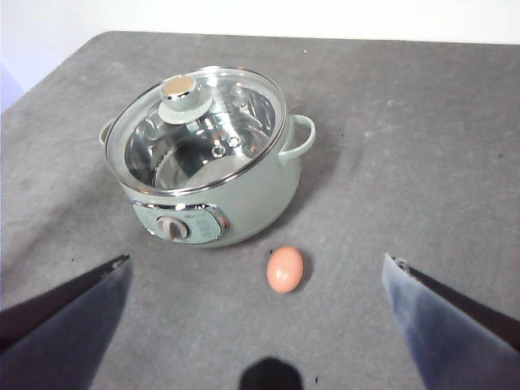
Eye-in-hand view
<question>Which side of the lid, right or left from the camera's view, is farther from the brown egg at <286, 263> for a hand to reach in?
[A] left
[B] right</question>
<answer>[A]</answer>
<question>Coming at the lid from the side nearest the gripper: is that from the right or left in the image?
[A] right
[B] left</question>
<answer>[A]</answer>
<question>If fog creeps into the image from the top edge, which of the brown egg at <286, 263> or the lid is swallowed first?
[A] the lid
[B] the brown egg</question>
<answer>[A]</answer>
